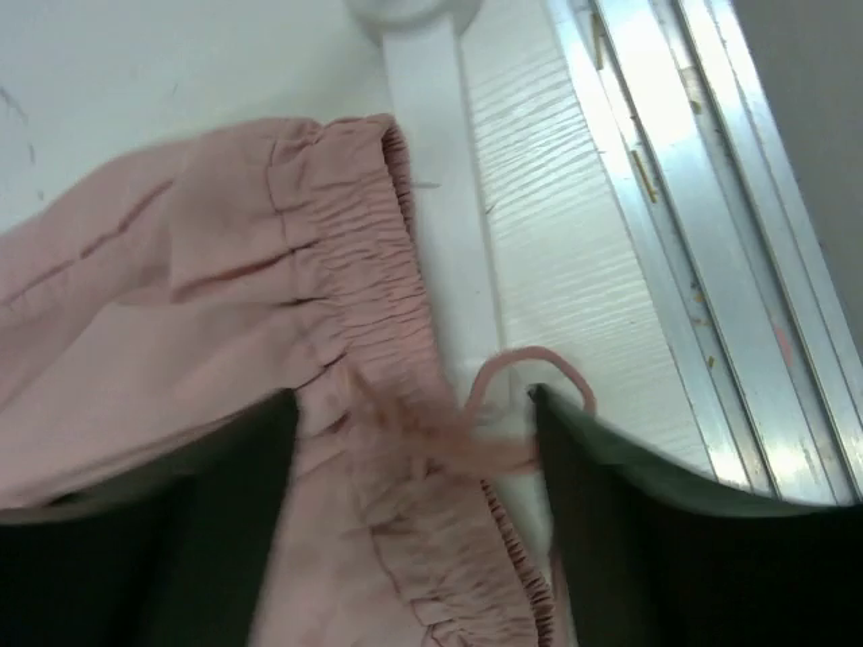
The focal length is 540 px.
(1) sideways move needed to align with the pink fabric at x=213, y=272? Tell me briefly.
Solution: For the pink fabric at x=213, y=272: 3.9 in to the left.
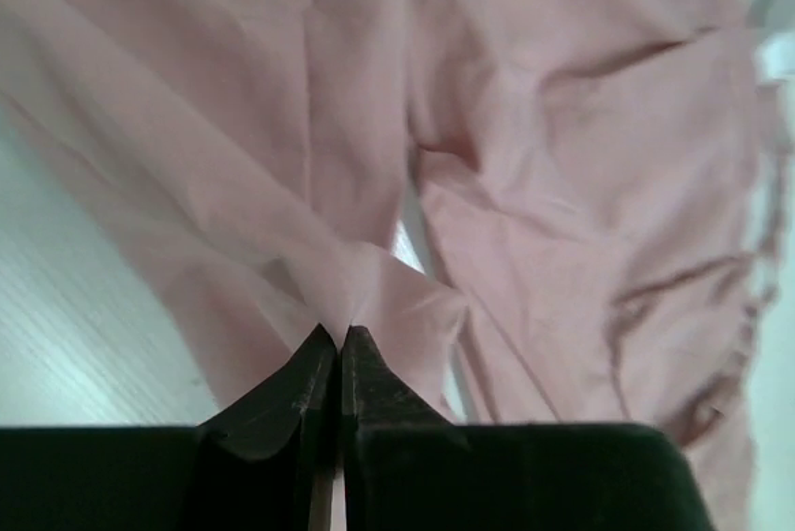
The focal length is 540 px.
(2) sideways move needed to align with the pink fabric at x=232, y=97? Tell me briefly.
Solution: For the pink fabric at x=232, y=97: 2.0 in to the left.
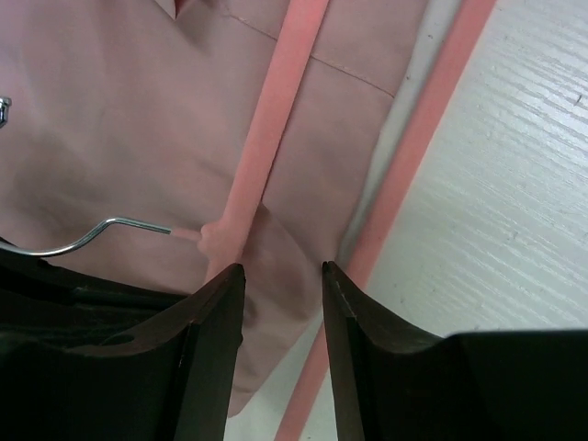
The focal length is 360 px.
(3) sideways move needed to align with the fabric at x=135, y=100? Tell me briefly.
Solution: For the fabric at x=135, y=100: 2.8 in to the left.
